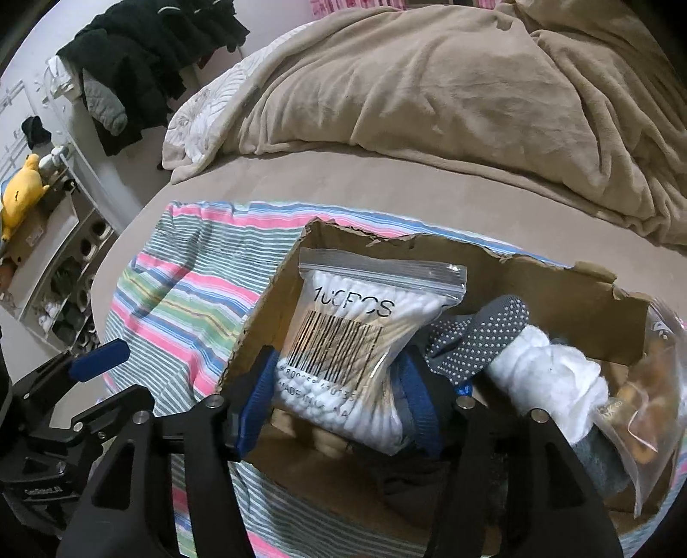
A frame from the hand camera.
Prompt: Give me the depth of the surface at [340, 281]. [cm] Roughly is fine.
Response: 12 cm

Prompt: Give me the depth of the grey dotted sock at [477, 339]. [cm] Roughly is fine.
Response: 11 cm

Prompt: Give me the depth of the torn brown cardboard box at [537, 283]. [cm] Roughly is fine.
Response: 11 cm

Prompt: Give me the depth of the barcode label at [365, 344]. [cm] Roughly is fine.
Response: 10 cm

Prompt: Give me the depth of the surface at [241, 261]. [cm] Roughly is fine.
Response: 26 cm

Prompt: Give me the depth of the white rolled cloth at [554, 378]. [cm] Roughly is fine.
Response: 7 cm

